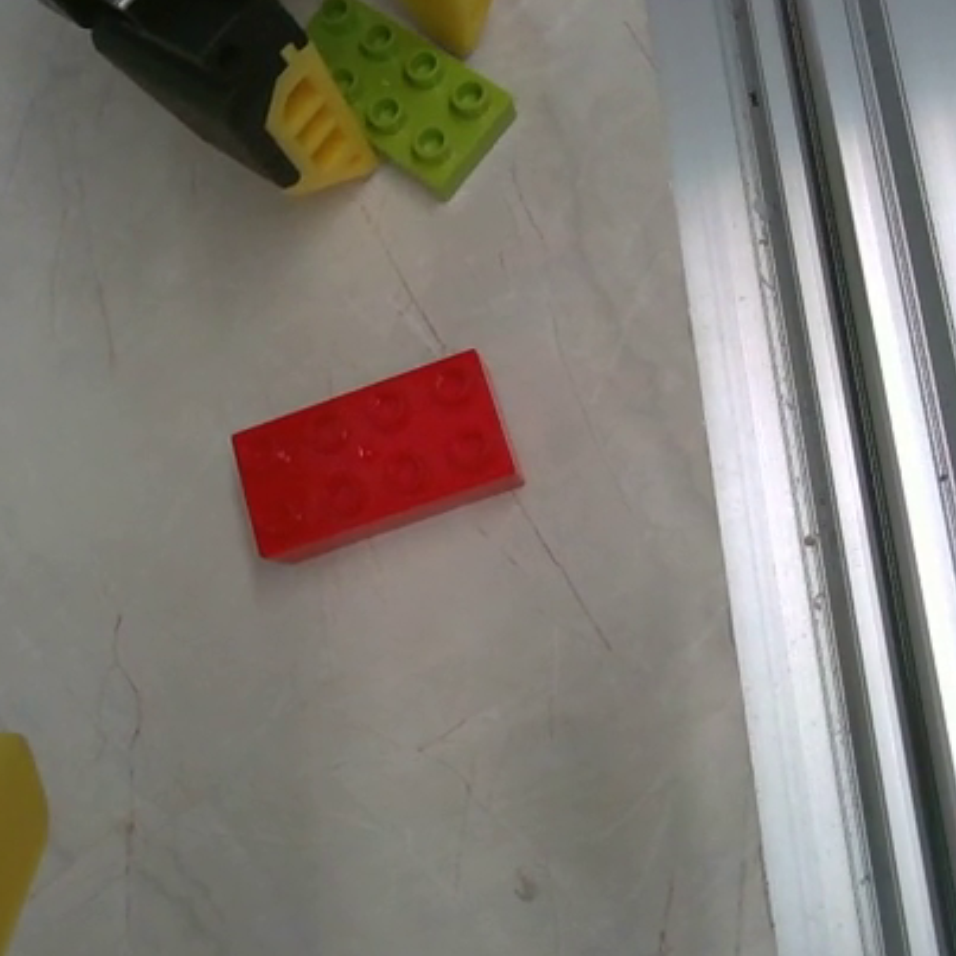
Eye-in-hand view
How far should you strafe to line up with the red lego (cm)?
2.4 cm to the left

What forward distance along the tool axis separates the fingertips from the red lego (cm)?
roughly 12.6 cm

